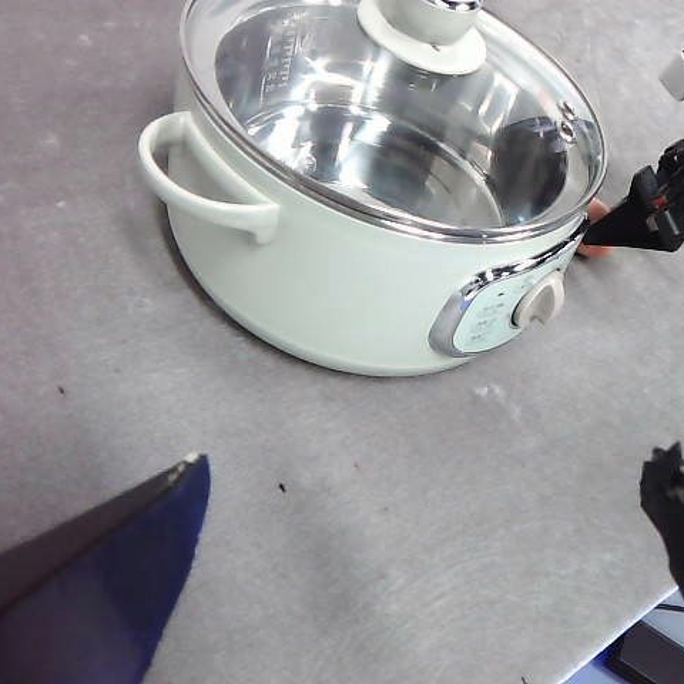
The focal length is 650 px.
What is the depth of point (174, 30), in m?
0.556
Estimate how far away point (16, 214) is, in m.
0.395
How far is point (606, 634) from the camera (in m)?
0.351
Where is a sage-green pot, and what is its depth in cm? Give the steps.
Pixel: (321, 285)
Opposite edges: (153, 188), (600, 188)
Apparent span = 600 - 153 = 447 px
True span ≈ 22.6 cm
Distance = focal length × true span / apparent span = 650 × 22.6 / 447 = 32.9 cm
